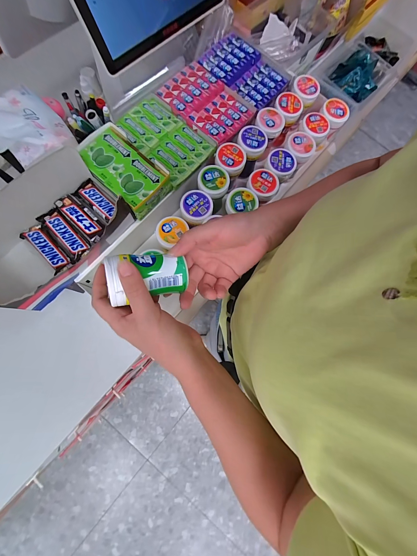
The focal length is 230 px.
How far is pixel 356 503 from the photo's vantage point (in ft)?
0.371

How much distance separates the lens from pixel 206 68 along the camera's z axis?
1.417 feet

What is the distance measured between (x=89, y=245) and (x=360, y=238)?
1.153ft

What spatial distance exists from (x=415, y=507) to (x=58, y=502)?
155.7cm

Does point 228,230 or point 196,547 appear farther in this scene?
point 196,547

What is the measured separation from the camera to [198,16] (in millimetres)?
372

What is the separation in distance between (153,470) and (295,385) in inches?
51.07

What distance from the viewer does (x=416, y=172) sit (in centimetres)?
16.1

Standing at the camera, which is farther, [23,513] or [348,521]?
[23,513]

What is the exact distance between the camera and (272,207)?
29.0 centimetres

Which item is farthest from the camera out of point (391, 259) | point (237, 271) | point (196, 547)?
point (196, 547)

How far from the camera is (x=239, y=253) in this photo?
289 mm

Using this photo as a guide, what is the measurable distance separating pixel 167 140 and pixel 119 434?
4.201 ft

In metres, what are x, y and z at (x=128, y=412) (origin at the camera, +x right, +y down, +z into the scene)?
(-0.395, 0.664, 1.132)

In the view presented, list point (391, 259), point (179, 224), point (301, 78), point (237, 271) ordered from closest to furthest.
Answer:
point (391, 259) → point (237, 271) → point (179, 224) → point (301, 78)

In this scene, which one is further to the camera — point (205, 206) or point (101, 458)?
point (101, 458)

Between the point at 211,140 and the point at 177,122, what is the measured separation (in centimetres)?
7.0

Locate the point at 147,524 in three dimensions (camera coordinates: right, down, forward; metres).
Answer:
(-0.278, 1.124, 1.044)

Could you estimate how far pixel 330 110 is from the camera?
0.446 meters

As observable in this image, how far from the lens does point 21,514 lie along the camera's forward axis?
1.045 meters

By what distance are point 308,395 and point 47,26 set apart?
2.060 feet

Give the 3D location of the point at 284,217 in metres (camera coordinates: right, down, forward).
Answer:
(0.093, -0.074, 0.281)

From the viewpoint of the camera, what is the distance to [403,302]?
13.4cm
